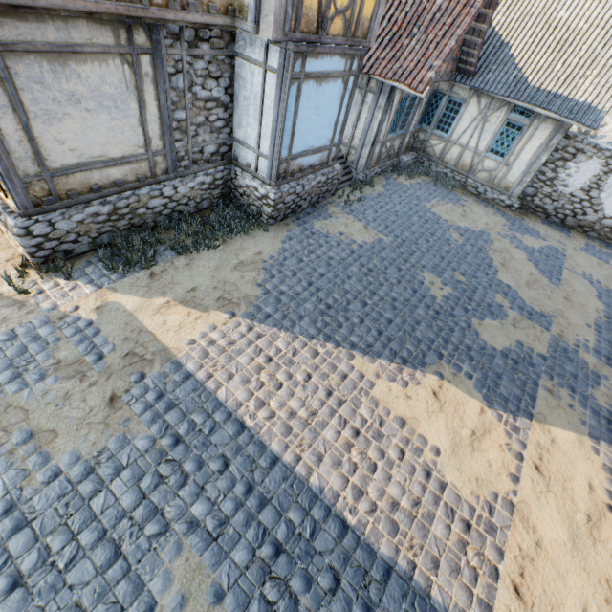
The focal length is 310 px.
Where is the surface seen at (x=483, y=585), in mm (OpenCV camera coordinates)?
(2369, 3735, 4086)

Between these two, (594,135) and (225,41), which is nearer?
(225,41)

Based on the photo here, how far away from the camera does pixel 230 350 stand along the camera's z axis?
5.72 m

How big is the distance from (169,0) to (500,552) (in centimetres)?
978

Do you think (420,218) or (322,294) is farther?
(420,218)

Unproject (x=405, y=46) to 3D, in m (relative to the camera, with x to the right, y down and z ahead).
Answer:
(2.98, -7.74, 9.12)

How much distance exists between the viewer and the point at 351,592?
377cm

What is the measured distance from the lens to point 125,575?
348cm

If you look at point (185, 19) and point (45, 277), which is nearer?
point (185, 19)

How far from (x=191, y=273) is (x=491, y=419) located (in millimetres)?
6827

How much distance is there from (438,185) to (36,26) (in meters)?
13.2

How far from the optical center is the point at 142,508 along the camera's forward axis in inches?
154

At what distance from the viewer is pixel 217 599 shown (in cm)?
350

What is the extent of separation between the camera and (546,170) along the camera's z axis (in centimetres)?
1209

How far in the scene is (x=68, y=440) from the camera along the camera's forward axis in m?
4.25

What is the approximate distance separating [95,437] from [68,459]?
0.36 m

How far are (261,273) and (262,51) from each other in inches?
185

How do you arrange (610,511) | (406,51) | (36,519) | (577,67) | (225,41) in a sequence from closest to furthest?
(36,519) < (610,511) < (225,41) < (406,51) < (577,67)

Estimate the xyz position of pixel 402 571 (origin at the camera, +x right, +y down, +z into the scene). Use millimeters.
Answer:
(1260, 3479, 4012)

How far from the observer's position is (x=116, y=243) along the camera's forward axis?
6.72 meters

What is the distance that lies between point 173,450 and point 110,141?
19.1ft

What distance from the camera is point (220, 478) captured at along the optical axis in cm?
430

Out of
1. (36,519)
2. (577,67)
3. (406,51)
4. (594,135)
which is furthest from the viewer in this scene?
(594,135)
